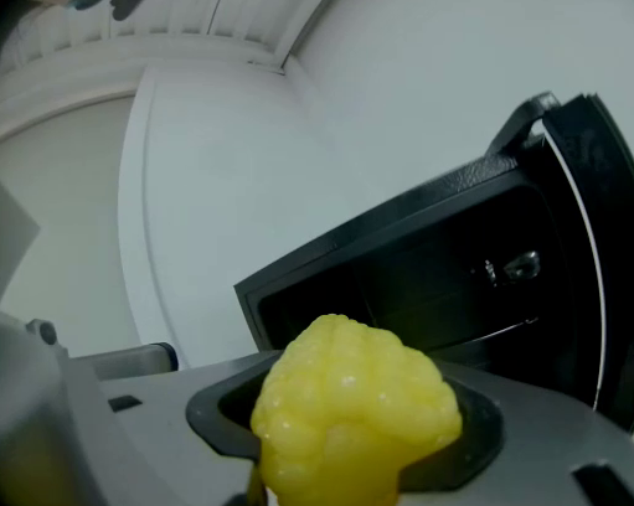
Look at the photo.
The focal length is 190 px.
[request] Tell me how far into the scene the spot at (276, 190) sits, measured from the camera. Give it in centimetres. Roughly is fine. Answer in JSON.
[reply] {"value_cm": 81}
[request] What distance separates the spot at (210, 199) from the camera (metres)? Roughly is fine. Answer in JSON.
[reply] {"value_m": 0.67}
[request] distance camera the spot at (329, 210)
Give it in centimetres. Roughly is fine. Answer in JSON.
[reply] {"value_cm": 91}
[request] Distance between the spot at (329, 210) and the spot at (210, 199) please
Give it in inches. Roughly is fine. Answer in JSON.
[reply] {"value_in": 21}
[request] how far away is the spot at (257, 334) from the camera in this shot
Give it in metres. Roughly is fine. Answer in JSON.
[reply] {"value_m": 0.24}
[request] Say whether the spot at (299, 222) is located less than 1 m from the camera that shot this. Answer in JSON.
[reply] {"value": true}
